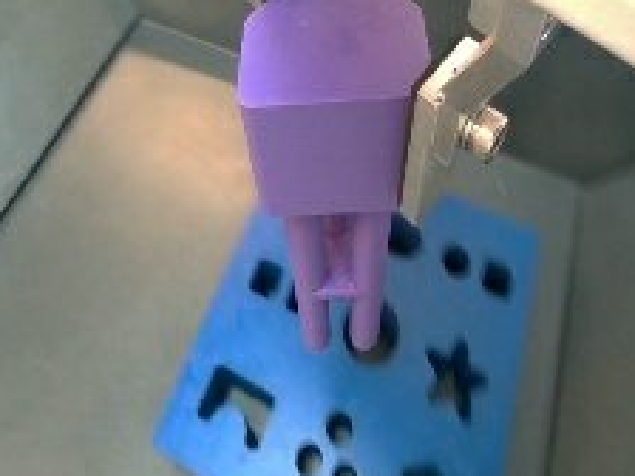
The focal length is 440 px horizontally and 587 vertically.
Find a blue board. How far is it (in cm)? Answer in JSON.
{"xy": [389, 463], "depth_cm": 29.8}
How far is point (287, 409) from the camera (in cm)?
31.4
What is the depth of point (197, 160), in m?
0.465
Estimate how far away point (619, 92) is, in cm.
35.9
